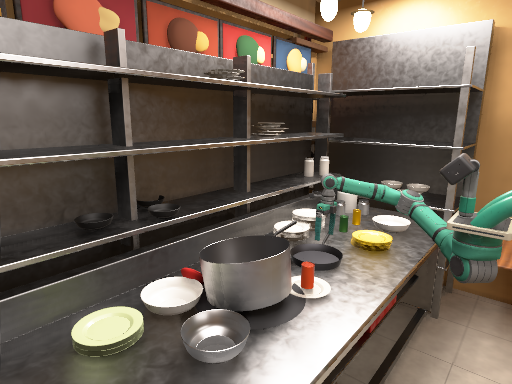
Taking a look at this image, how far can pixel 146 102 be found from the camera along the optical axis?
2.062 meters

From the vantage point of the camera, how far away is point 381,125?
368.1 cm

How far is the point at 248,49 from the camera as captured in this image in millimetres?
3033

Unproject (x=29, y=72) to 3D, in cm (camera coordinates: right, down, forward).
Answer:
(-100.6, -53.1, 151.8)

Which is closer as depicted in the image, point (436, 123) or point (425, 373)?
point (425, 373)

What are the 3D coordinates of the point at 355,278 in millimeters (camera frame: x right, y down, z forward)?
(549, 477, 1885)

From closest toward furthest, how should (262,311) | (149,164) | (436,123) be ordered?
(262,311)
(149,164)
(436,123)

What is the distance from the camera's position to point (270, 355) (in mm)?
1273

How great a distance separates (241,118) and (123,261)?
4.301 feet

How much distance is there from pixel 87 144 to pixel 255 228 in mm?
1208

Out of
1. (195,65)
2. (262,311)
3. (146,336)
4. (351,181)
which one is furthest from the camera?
(195,65)

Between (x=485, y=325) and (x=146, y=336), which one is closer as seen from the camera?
(x=146, y=336)

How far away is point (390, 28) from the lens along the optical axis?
142.36 inches

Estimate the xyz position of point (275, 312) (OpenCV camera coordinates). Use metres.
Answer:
(0.087, 0.541, 1.534)

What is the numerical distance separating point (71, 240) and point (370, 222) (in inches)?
88.40

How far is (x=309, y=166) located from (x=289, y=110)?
1.837ft

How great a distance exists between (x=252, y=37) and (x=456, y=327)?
10.277ft

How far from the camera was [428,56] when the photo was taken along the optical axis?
3292 mm

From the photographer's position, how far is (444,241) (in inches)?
53.00

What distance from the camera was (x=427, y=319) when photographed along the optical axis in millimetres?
3069

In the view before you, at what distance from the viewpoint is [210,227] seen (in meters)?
2.160

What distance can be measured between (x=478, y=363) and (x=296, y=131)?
7.839 feet
